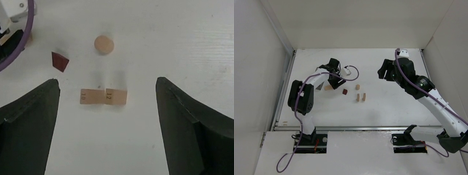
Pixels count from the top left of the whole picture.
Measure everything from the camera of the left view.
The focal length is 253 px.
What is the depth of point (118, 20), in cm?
49.0
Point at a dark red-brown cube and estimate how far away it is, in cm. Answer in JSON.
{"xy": [60, 61], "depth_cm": 49.3}
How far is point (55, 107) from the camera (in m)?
0.14
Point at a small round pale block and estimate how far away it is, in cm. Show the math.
Position in the image: (103, 44)
Edge pixels: (96, 37), (111, 52)
Size in the image = sqrt((111 - 96)^2 + (52 - 37)^2) = 21 px
Actual size: about 3.8 cm
Depth = focal length * actual size / size in the image = 253 * 3.8 / 21 = 45.8 cm
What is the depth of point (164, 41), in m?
0.46
